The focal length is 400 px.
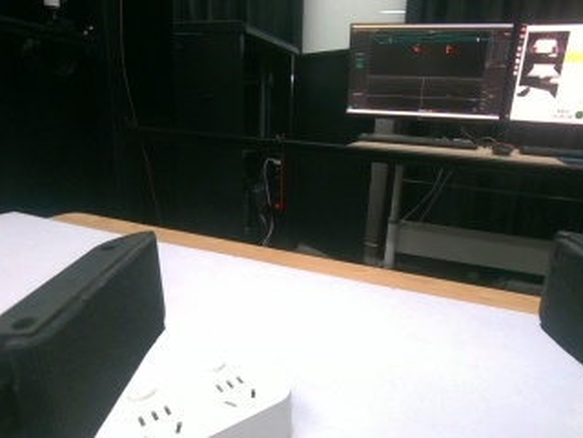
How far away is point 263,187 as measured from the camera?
219.6 centimetres

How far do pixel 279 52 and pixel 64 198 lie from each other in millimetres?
1282

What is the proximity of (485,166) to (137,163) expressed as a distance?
1251 mm

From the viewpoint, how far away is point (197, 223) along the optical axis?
5.881ft

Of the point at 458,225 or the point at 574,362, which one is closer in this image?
the point at 574,362

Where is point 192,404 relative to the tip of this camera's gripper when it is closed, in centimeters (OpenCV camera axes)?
(-6.6, 9.0, 10.0)

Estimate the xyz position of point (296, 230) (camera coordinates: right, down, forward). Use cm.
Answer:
(3.1, 7.3, 246.8)

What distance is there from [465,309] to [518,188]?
1842mm

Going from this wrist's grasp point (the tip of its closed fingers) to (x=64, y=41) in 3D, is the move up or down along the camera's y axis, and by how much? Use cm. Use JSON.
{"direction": "up", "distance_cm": 56.8}

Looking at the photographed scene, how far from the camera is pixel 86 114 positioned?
56.38 inches

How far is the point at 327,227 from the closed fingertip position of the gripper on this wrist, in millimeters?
2206

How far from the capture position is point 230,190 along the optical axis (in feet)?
5.745

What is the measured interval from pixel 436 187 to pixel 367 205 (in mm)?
388

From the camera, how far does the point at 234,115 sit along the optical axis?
5.677 ft

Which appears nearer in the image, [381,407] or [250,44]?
[381,407]

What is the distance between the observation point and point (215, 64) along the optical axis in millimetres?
1717

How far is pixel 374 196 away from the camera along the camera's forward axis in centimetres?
217.8

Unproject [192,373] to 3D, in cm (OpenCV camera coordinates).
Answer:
(-5.9, 9.2, 23.7)

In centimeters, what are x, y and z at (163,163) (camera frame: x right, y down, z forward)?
(-52.8, -23.0, 165.0)

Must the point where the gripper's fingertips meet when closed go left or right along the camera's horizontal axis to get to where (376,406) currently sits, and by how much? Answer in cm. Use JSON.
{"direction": "right", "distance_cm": 4.4}

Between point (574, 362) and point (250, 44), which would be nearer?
point (574, 362)

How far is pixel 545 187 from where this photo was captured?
1901 mm

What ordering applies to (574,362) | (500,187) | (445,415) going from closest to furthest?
(445,415)
(574,362)
(500,187)

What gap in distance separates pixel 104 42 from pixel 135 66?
15.8 cm

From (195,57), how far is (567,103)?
1.506m

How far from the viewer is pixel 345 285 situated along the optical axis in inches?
17.63

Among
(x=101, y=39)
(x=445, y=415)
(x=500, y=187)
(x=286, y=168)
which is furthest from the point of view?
(x=286, y=168)
